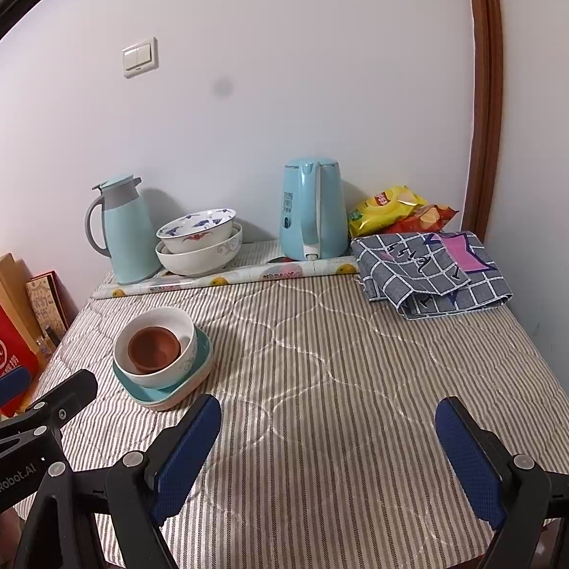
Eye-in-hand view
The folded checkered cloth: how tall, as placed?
roughly 75 mm

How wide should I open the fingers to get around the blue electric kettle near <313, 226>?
roughly 127 mm

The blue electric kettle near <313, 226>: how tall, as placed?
roughly 208 mm

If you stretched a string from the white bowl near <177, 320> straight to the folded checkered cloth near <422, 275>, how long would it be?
roughly 404 mm

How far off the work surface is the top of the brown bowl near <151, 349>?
roughly 74 mm

